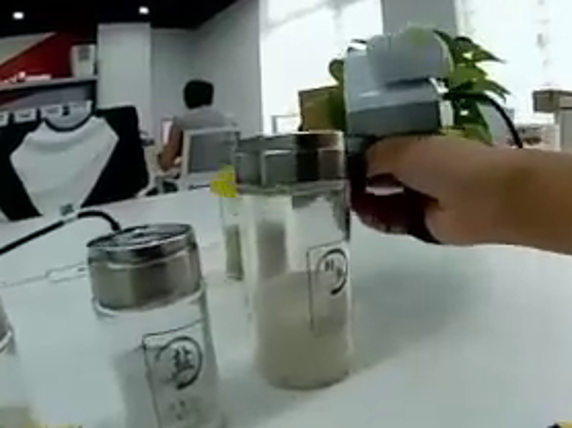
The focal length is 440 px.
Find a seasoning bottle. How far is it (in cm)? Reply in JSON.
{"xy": [289, 173], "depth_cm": 18.8}
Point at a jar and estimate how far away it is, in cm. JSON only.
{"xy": [147, 276], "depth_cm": 14.4}
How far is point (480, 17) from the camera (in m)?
2.189
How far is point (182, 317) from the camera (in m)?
0.152
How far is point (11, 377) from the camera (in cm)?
11.3
